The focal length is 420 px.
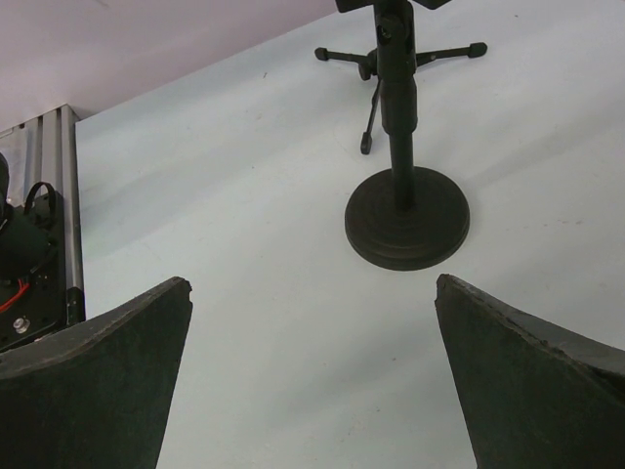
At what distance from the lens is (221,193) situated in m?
0.46

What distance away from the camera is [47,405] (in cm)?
6.9

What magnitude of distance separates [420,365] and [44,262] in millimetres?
380

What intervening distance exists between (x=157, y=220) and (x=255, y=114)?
0.18 metres

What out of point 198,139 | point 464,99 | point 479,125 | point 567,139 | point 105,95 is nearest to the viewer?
point 567,139

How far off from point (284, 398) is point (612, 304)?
0.25 meters

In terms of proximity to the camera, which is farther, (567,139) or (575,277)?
(567,139)

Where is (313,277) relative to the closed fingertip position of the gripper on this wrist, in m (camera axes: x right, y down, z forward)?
(0.001, 0.020, 0.220)

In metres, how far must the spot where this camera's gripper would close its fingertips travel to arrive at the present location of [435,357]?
0.19

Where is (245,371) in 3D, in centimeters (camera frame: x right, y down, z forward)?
(-5.3, 10.8, 33.0)

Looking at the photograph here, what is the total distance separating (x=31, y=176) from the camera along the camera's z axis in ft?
1.81

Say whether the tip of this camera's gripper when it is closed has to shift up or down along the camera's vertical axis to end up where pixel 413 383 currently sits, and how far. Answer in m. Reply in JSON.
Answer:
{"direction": "down", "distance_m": 0.088}

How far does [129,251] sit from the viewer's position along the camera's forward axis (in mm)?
435

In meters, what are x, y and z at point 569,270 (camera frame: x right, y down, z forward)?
(0.200, 0.028, 0.323)

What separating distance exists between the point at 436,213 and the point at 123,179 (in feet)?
1.21

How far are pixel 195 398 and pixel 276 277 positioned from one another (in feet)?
0.39

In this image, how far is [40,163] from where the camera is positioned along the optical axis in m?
0.56

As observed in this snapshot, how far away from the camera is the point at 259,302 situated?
36.6 centimetres

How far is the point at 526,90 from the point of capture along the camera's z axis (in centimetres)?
45.2

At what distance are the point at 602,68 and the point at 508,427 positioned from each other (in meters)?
0.50

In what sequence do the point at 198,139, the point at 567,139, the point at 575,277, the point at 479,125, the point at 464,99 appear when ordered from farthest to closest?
1. the point at 198,139
2. the point at 464,99
3. the point at 479,125
4. the point at 567,139
5. the point at 575,277

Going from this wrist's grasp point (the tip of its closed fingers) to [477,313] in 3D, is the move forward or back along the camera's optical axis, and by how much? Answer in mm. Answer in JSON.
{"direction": "back", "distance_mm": 36}

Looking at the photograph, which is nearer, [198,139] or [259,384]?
[259,384]

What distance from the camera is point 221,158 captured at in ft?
1.62

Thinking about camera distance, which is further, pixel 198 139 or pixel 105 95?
pixel 105 95

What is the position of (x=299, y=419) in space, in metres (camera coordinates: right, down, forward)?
(-0.010, 0.133, 0.300)

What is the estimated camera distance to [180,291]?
135mm
